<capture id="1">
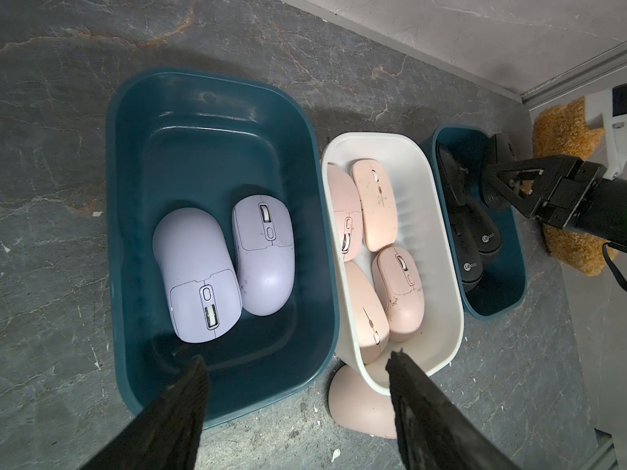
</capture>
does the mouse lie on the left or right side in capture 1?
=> left
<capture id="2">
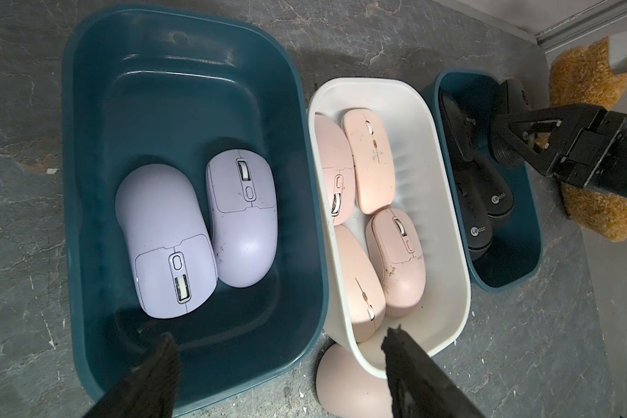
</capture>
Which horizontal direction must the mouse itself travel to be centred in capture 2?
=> right
